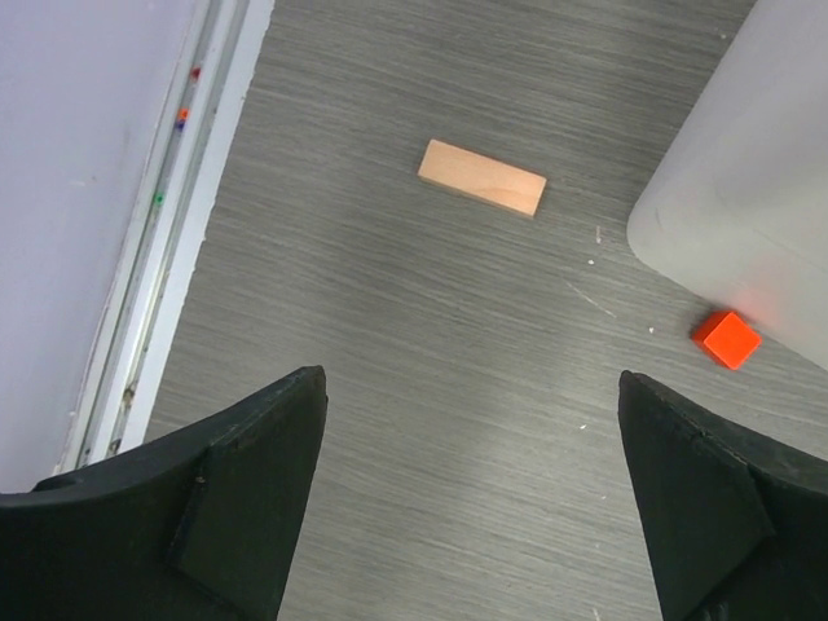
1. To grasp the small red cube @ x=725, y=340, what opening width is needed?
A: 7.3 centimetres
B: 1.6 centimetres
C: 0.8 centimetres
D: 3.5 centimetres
D
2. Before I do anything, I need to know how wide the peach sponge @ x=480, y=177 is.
2.5 centimetres
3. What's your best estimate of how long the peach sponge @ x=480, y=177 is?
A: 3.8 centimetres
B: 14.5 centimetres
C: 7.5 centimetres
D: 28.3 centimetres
C
